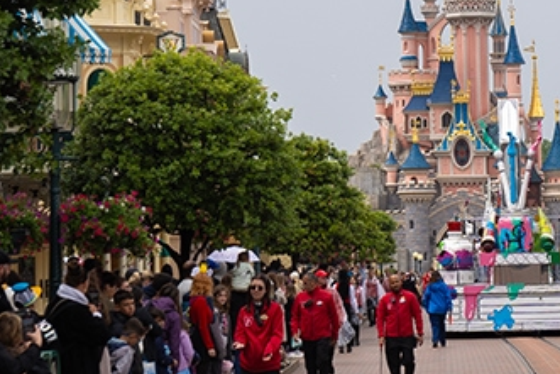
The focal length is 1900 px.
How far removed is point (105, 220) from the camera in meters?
30.3

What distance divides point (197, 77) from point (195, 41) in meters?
37.7

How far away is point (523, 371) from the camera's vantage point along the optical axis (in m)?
29.5

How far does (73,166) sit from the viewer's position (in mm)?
37875

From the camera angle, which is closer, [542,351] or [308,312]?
[308,312]

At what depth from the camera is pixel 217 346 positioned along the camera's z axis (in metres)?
20.2

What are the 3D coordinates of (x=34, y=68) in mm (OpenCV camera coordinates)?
(-2127, -1031, 16636)

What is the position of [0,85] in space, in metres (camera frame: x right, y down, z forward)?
(-2.43, -0.89, 16.76)

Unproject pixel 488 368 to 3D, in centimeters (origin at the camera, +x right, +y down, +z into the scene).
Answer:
(338, 295, 3087)

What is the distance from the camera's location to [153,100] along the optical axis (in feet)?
123

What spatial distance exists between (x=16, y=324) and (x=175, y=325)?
22.0 feet

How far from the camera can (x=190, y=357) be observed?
18672 millimetres

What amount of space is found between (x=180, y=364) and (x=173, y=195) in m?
18.7

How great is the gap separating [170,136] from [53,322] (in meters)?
23.7

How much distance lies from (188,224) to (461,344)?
734 cm

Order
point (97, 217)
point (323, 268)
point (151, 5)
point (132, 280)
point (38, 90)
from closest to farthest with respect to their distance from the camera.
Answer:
point (38, 90)
point (132, 280)
point (97, 217)
point (323, 268)
point (151, 5)

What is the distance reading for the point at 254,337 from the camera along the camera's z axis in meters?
17.1

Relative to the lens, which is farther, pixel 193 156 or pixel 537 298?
pixel 537 298

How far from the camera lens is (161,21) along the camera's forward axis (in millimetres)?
64736

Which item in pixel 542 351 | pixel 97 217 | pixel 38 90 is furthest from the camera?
pixel 542 351

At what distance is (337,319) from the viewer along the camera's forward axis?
2328cm

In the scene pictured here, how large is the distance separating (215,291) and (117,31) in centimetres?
3292

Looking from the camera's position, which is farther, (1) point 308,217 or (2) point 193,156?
(1) point 308,217
